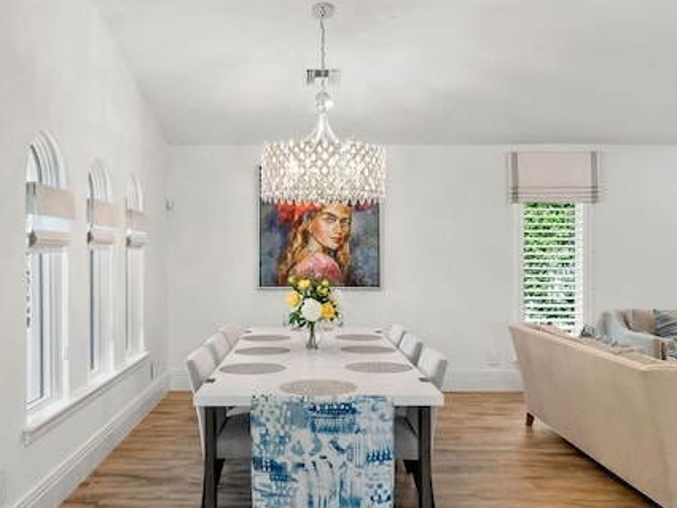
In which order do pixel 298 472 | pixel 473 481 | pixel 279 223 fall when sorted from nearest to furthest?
pixel 298 472 < pixel 473 481 < pixel 279 223

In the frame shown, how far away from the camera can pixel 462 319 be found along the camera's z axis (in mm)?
6657

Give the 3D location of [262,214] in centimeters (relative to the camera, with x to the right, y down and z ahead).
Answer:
(-76, -39, 662)

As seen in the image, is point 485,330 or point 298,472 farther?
point 485,330

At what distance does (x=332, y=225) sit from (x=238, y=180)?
1.04 meters

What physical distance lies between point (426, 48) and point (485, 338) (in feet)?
9.88

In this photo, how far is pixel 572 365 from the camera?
403 centimetres

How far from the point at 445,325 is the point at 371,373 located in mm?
3378

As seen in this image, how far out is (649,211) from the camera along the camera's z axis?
664 cm

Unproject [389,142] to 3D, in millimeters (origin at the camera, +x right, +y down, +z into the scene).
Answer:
(502, -1096, 6592)

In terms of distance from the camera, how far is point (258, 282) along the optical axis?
6.63 metres

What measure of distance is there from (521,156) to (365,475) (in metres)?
4.76

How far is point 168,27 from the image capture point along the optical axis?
4672 mm

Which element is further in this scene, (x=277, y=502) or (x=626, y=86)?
(x=626, y=86)

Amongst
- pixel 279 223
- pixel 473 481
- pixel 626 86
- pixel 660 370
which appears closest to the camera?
pixel 660 370

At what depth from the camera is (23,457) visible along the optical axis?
3.16 metres

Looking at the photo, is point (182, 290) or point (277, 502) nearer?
point (277, 502)

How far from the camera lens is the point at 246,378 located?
129 inches

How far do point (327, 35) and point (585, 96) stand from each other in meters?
2.37

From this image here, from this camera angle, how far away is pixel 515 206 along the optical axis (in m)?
6.66

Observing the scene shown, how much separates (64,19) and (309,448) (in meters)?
2.86

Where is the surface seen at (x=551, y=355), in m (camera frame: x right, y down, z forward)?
(1.40, 0.67, 4.35)

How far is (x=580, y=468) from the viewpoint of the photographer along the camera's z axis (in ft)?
13.7
